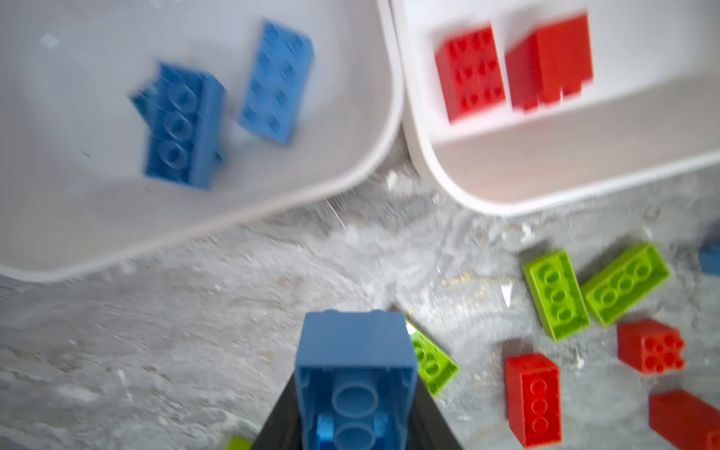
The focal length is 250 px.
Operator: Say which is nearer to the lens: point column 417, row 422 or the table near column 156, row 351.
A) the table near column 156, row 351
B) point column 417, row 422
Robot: B
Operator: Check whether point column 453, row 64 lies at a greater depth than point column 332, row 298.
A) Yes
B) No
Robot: B
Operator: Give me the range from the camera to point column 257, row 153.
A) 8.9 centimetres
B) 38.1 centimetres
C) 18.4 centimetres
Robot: C
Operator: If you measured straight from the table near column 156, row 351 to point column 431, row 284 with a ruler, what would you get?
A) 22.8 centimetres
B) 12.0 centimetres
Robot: A
